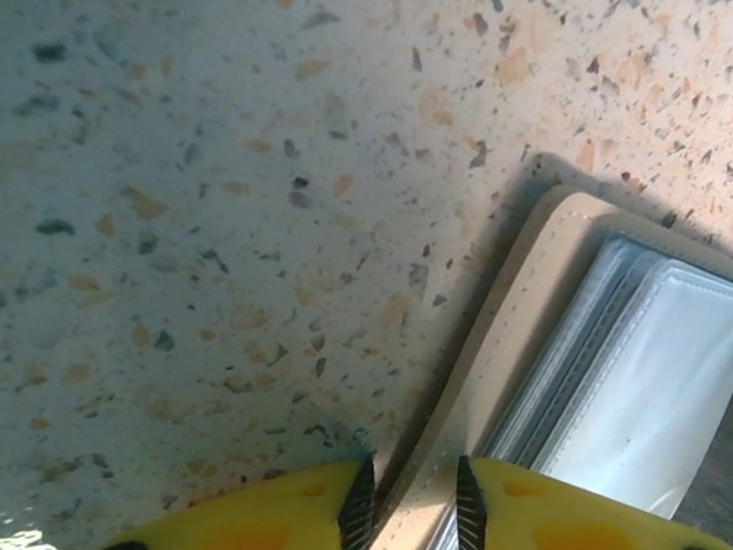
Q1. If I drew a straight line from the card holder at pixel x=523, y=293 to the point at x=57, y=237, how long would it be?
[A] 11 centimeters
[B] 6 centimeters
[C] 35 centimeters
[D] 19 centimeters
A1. B

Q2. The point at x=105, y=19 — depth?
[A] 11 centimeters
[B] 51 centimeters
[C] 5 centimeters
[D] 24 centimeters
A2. C

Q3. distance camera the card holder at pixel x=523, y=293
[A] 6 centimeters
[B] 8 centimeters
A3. B

